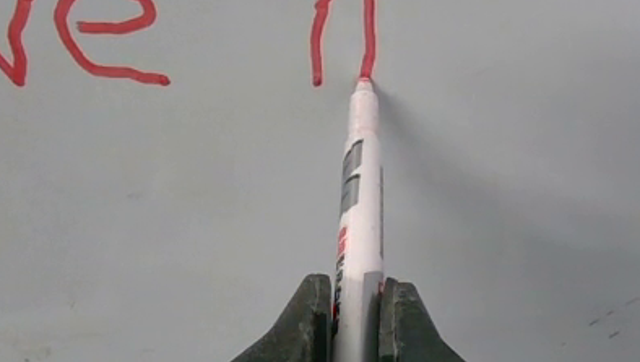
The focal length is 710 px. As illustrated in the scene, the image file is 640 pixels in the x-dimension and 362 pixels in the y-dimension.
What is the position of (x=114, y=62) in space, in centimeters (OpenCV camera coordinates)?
(-5.6, -3.2, 20.2)

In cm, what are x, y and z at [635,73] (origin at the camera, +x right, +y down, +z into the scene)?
(9.6, -3.3, 20.6)

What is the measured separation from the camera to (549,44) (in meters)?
0.200

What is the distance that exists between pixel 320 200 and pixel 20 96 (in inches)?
3.62

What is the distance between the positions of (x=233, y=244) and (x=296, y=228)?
0.022m

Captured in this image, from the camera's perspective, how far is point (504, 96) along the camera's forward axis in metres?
0.210

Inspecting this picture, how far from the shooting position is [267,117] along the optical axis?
0.697 ft

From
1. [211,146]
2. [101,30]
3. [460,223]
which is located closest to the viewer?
[101,30]

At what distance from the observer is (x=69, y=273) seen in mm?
246

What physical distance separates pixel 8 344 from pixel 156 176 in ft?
0.313

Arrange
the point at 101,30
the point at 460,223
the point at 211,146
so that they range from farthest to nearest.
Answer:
the point at 460,223 > the point at 211,146 > the point at 101,30

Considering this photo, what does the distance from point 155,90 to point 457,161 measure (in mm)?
94

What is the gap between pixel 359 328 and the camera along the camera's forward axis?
126 mm

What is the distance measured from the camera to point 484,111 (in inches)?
8.38

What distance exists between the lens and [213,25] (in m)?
0.196

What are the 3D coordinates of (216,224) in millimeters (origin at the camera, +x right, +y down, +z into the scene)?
(-33, 15, 236)

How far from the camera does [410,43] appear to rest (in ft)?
0.654

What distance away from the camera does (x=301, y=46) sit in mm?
200

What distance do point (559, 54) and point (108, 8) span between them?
0.126 metres

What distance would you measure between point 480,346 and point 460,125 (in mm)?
107

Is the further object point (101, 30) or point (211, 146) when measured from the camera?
point (211, 146)

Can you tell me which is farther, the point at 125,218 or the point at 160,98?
the point at 125,218

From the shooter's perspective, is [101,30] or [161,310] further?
[161,310]
